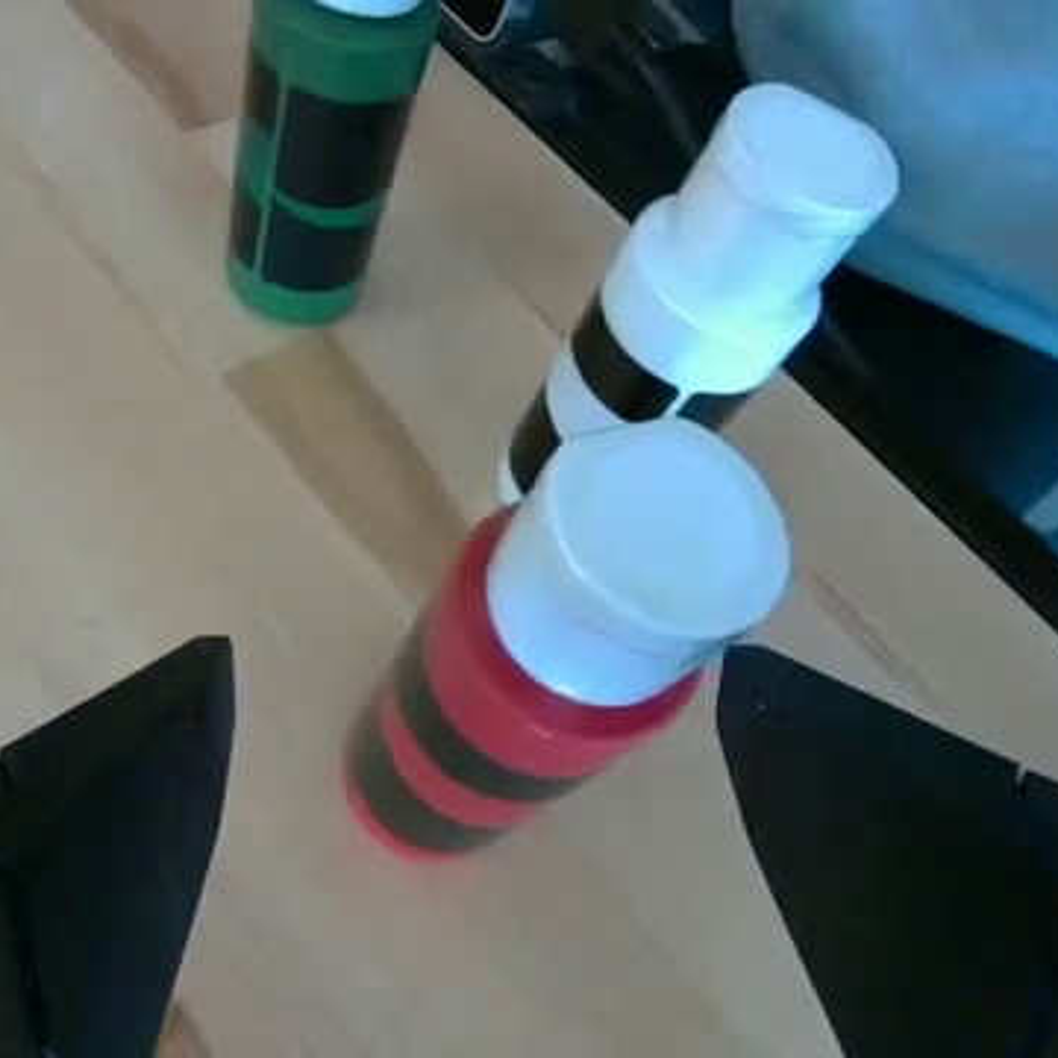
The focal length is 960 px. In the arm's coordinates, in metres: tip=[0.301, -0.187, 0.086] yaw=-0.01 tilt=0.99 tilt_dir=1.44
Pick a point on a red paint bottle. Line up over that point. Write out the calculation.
Red paint bottle: at (556, 662)
Spot straight below the gripper: (487, 702)
Offset right in the image ≈ 0.006 m
Offset up in the image ≈ 0.001 m
Image right, in the arm's axes = (cos(yaw), sin(yaw)) = (cos(-0.01), sin(-0.01)) = (1.000, -0.010)
Image up, in the arm's axes = (-sin(yaw), cos(yaw)) = (0.010, 1.000)
Move = offset right × image right + offset up × image up = 0.006 × (1.000, -0.010) + 0.001 × (0.010, 1.000) = (0.006, 0.001) m
Goal = tip + move = (0.301, -0.187) + (0.006, 0.001) = (0.307, -0.186) m
Length of the move = √(0.006² + 0.001²) = 0.006 m
Lined up before the move (within 0.02 m)? 0.006 < 0.02, so yes
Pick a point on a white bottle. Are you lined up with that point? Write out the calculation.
White bottle: at (703, 280)
Spot straight below the gripper: (487, 702)
Offset right in the image ≈ 0.035 m
Offset up in the image ≈ 0.068 m
Image right, in the arm's axes = (cos(yaw), sin(yaw)) = (cos(-0.01), sin(-0.01)) = (1.000, -0.010)
Image up, in the arm's axes = (-sin(yaw), cos(yaw)) = (0.010, 1.000)
Move = offset right × image right + offset up × image up = 0.035 × (1.000, -0.010) + 0.068 × (0.010, 1.000) = (0.036, 0.068) m
Goal = tip + move = (0.301, -0.187) + (0.036, 0.068) = (0.337, -0.119) m
Length of the move = √(0.036² + 0.068²) = 0.077 m
Lined up (within 0.02 m)? 0.077 ≥ 0.02, so no
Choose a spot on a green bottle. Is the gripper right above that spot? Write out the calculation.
Green bottle: at (324, 148)
Spot straight below the gripper: (487, 702)
Offset right in the image ≈ -0.023 m
Offset up in the image ≈ 0.118 m
Image right, in the arm's axes = (cos(yaw), sin(yaw)) = (cos(-0.01), sin(-0.01)) = (1.000, -0.010)
Image up, in the arm's axes = (-sin(yaw), cos(yaw)) = (0.010, 1.000)
Move = offset right × image right + offset up × image up = -0.023 × (1.000, -0.010) + 0.118 × (0.010, 1.000) = (-0.022, 0.118) m
Goal = tip + move = (0.301, -0.187) + (-0.022, 0.118) = (0.279, -0.069) m
Length of the move = √((-0.022)² + 0.118²) = 0.120 m
Lined up (within 0.02 m)? 0.120 ≥ 0.02, so no
